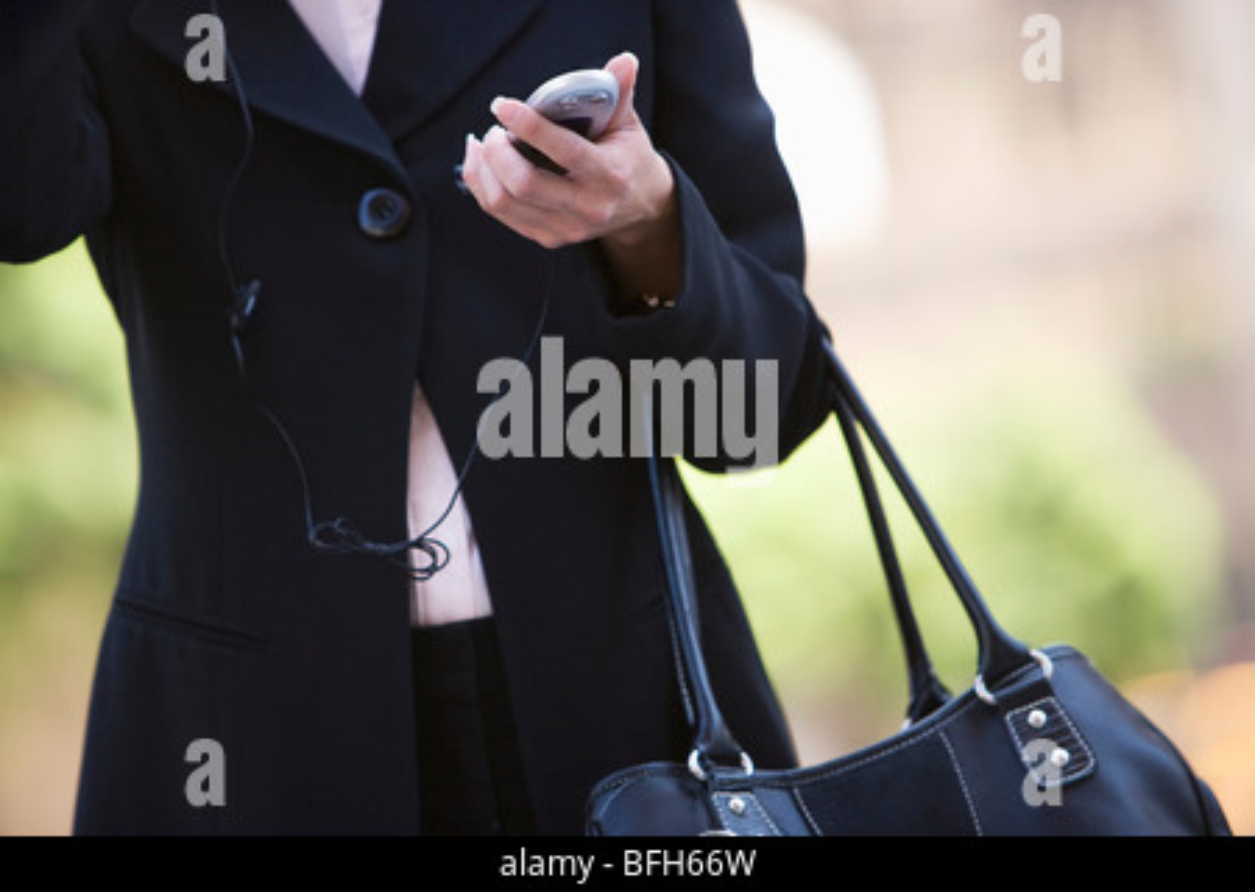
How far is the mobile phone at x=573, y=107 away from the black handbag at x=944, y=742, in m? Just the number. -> 0.5
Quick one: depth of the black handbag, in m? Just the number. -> 1.6
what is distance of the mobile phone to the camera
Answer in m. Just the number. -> 1.4
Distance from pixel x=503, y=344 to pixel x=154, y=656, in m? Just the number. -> 0.3
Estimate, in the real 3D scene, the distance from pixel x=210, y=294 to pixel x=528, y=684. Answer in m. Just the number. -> 0.3
